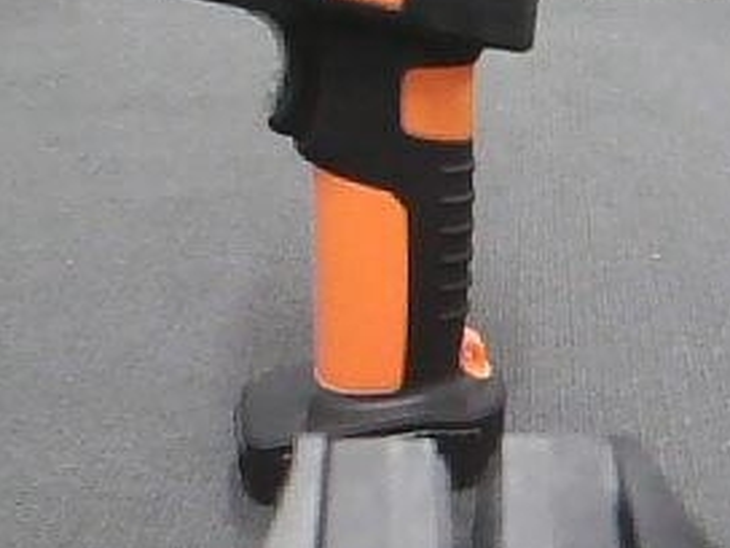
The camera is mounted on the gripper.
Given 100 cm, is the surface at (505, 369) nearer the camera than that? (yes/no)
Yes
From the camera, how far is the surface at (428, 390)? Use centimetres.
38.1 cm or so.
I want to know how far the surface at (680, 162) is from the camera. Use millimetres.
I'd estimate 620 mm.
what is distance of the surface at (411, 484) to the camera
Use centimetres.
Depth: 11.2 cm.
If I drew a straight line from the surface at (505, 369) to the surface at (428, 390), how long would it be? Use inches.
Around 3.0 in, point to point.
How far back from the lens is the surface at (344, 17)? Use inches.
12.7 in.
